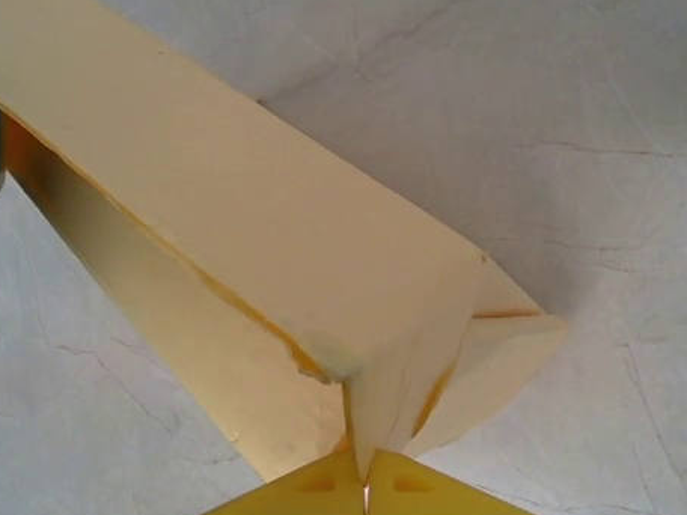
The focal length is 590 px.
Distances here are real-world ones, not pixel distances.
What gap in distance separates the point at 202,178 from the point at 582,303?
5.38 inches

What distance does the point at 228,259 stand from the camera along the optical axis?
0.298 feet

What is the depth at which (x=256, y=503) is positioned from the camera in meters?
0.074

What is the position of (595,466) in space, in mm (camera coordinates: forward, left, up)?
(189, -82, -68)

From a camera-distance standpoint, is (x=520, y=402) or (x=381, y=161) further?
(x=381, y=161)

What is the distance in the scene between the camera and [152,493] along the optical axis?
27.9cm

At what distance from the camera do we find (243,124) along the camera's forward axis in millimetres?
116

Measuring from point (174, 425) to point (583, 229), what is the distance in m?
0.196

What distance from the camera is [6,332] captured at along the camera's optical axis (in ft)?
1.072

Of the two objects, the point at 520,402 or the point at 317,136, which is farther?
the point at 317,136

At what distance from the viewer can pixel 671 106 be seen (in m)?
0.176

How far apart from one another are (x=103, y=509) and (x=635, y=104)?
29.6 centimetres

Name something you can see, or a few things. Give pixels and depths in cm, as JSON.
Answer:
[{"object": "box", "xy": [229, 201], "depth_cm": 10.0}]

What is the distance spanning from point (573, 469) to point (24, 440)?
11.13 inches

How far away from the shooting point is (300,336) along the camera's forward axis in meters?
0.083

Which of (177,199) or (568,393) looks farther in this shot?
(568,393)

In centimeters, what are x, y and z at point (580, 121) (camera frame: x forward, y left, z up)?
(18.8, -7.6, 4.4)

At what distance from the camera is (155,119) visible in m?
0.113
